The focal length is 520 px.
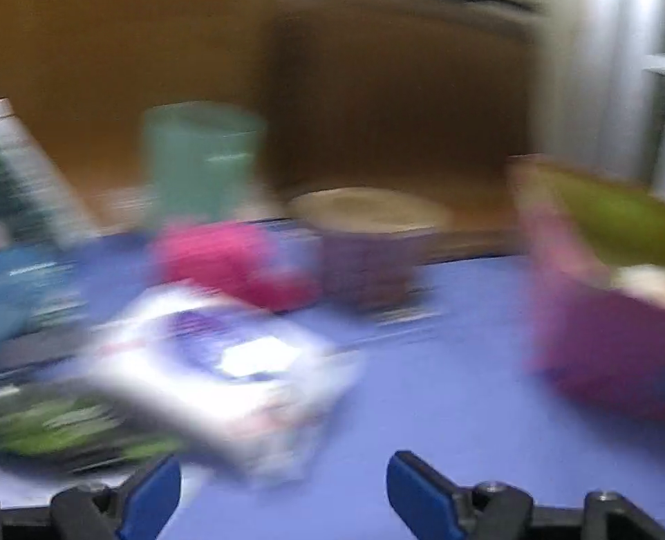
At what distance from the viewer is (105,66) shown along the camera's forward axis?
409mm

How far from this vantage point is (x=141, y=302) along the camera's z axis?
0.30 m

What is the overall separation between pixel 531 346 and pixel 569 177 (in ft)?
0.94

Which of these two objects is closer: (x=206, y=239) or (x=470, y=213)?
(x=206, y=239)

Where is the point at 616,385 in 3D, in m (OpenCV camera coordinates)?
(0.151, 0.055, 0.237)

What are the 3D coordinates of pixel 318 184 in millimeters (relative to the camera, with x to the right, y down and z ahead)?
(-13, -85, 504)

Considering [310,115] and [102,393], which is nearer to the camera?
[102,393]

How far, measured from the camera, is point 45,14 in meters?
0.36

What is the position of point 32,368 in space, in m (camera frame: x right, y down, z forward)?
(-0.150, 0.046, 0.223)

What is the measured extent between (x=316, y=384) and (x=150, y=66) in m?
0.35

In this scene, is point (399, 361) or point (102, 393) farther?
point (399, 361)

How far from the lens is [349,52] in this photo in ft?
1.55

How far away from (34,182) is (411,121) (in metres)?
0.37

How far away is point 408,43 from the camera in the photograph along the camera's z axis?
1.618ft

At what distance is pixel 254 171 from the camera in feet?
1.64

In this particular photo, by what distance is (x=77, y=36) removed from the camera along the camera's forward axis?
38.5 cm

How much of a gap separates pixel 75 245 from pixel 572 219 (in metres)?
0.46

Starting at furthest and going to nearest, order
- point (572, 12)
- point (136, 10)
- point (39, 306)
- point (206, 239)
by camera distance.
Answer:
1. point (572, 12)
2. point (136, 10)
3. point (206, 239)
4. point (39, 306)

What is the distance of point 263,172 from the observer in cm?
50.1

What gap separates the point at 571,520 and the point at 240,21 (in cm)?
47.7

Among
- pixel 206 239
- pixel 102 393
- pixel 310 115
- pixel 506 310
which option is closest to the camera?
pixel 102 393

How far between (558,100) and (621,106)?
0.331ft

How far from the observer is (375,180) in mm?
525
